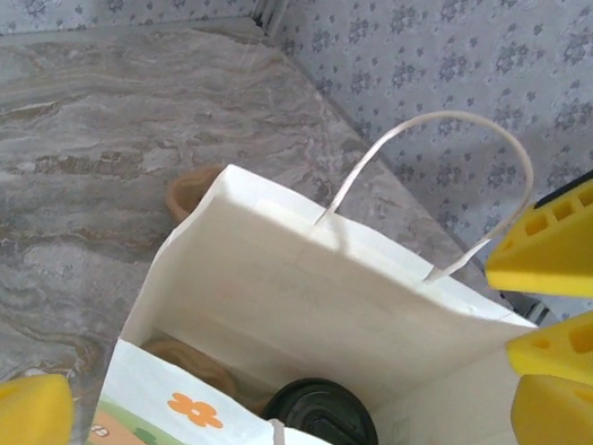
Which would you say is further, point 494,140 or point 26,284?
point 494,140

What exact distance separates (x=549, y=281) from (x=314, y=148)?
530 millimetres

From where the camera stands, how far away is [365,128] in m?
0.845

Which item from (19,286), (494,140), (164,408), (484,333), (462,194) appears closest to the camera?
(164,408)

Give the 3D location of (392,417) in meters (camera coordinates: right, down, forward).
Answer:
(0.079, 0.160, 0.360)

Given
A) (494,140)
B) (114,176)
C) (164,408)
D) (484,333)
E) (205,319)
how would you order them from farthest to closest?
1. (494,140)
2. (114,176)
3. (205,319)
4. (484,333)
5. (164,408)

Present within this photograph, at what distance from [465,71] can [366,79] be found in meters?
0.182

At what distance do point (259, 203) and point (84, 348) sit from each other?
0.258 m

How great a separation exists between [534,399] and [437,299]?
0.634 ft

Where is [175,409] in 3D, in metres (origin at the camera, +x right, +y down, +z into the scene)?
(-0.052, 0.080, 0.187)

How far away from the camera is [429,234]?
2.300 feet

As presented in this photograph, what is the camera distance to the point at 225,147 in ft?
2.036

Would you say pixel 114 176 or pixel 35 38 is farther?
pixel 35 38

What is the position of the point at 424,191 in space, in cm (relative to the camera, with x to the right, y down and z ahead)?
(23.0, -5.6, 80.7)

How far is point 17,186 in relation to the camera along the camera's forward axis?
458 mm

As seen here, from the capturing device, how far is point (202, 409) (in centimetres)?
17.7

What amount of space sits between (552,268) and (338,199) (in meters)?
0.106

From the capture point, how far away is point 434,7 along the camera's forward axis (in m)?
0.684

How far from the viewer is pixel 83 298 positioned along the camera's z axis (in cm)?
42.2

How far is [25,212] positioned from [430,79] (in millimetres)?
612

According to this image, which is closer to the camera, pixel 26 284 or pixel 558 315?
pixel 26 284

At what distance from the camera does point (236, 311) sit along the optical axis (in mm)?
336

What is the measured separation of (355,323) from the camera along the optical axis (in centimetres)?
31.3
